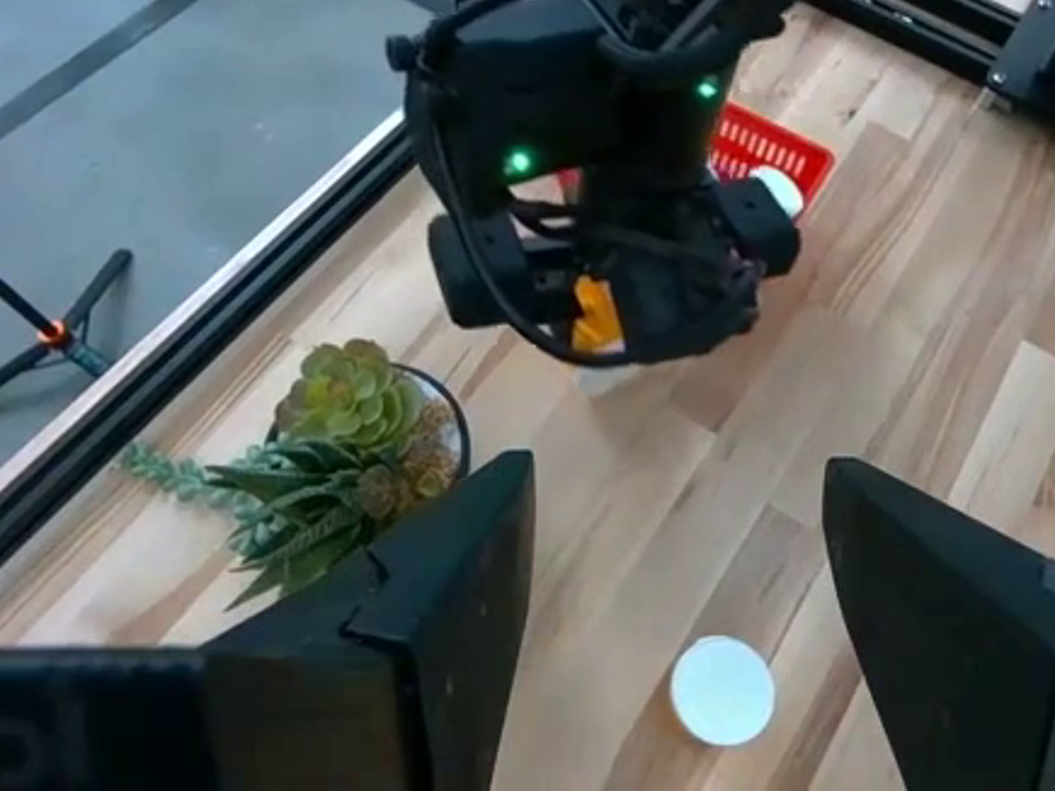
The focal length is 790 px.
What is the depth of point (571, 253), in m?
0.37
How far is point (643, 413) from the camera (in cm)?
47.1
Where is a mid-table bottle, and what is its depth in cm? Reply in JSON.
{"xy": [721, 692], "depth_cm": 34.2}
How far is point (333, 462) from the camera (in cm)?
34.9
